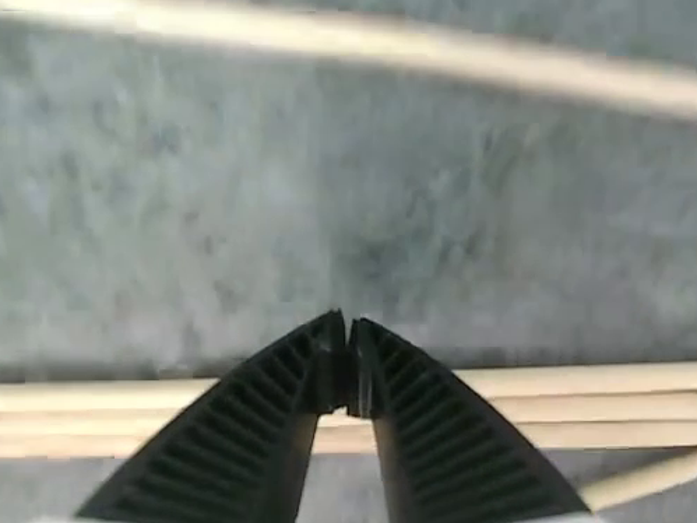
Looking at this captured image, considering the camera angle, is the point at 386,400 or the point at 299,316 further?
the point at 299,316

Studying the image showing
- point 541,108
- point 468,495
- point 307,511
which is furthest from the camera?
point 307,511

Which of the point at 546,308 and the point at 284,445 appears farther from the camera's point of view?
the point at 546,308

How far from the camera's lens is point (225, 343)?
0.472 feet

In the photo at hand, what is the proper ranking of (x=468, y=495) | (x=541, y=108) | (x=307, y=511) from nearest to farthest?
1. (x=468, y=495)
2. (x=541, y=108)
3. (x=307, y=511)

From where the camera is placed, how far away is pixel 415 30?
0.386ft

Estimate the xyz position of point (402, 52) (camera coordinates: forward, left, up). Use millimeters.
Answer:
(120, -10, 40)

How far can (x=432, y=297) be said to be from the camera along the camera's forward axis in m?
0.139

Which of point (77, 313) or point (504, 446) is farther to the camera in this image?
point (77, 313)

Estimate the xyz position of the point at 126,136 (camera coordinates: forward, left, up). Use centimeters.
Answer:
(12.8, 4.4, 2.5)

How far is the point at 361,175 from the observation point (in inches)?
5.06

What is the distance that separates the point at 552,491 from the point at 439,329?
0.055 metres

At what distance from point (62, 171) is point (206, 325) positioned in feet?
0.143

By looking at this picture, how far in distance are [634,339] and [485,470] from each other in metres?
0.064

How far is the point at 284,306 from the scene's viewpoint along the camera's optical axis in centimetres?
14.0

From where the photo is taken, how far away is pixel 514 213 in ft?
0.431

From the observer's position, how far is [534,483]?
0.089 metres

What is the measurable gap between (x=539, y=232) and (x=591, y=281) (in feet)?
0.054

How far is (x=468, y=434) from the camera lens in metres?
0.099

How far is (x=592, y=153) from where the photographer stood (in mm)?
126

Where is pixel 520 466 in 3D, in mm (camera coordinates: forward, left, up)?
(92, -25, -29)

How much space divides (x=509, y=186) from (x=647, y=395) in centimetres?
5.9

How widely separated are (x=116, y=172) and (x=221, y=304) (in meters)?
0.035
